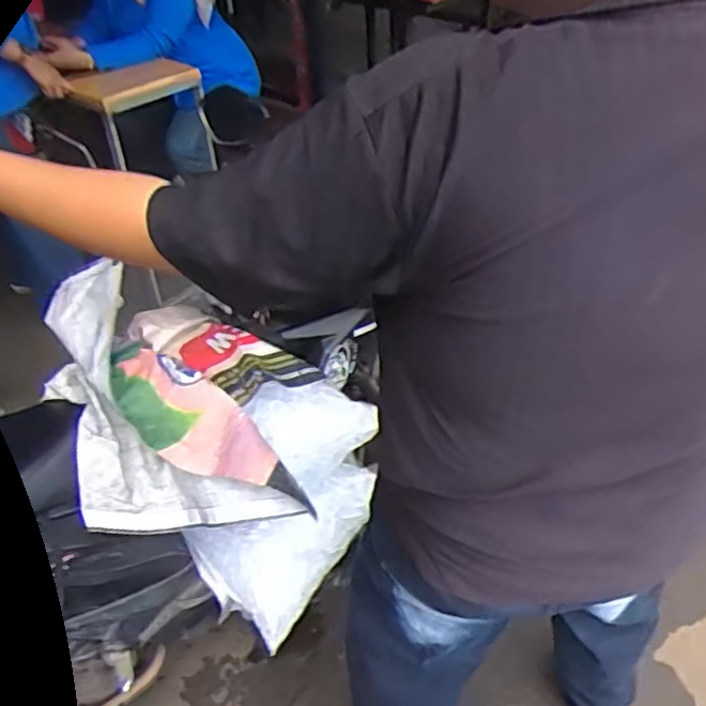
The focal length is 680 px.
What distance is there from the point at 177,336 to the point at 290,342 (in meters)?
0.239

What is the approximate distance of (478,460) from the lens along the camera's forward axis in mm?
697

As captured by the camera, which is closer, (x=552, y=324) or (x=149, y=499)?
(x=552, y=324)

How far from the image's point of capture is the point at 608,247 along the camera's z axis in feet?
1.739

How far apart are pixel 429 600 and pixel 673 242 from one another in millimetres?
592

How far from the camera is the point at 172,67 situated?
216.6cm

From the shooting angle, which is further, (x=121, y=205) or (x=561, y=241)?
(x=121, y=205)

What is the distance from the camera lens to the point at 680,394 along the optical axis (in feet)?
1.998

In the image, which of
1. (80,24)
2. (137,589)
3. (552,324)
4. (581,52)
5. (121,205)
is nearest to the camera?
(581,52)

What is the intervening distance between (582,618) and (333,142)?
0.951 meters

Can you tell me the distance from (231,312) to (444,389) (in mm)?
846

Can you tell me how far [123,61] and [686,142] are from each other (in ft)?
7.774

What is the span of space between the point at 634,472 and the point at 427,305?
10.84 inches

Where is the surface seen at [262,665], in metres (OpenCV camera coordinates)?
(-0.206, 0.715, 1.558)

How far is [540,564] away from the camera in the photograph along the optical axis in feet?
2.480

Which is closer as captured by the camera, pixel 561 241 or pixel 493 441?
pixel 561 241

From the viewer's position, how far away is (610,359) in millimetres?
590

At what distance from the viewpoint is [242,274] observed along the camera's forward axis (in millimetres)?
615

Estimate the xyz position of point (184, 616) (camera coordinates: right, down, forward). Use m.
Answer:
(-0.329, 0.515, 1.332)

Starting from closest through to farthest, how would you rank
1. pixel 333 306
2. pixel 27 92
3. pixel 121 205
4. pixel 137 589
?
1. pixel 121 205
2. pixel 137 589
3. pixel 333 306
4. pixel 27 92

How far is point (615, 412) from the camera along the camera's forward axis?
24.52 inches

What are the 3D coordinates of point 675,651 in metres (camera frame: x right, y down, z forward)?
(0.728, 0.675, 1.540)

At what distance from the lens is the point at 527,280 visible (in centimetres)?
54.6
